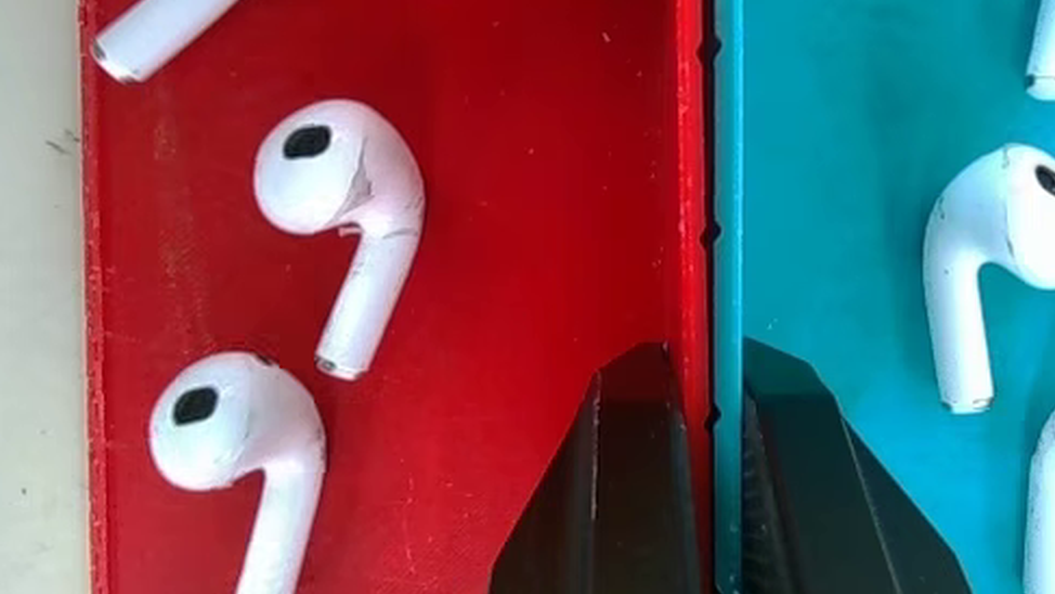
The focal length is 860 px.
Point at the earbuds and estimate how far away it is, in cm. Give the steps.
Location: (341, 220)
Edge pixels: (309, 107), (389, 323)
Size in pixels = sqrt((389 - 309)^2 + (323 - 107)^2) = 230 px
Actual size: about 3.2 cm
Distance from the camera = focal length * actual size / size in pixels = 860 * 3.2 / 230 = 12.0 cm
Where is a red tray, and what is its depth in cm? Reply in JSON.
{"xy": [510, 213], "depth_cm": 12.6}
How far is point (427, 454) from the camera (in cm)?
12.7
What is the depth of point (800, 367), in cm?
8.1
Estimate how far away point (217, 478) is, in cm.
11.3
